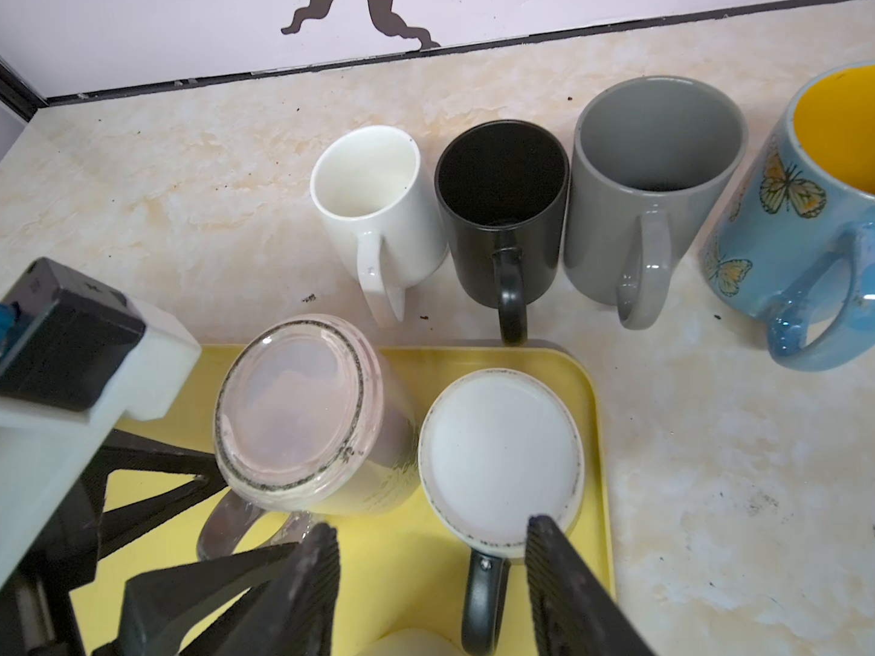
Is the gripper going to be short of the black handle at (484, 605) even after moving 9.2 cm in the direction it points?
no
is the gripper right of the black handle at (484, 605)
no
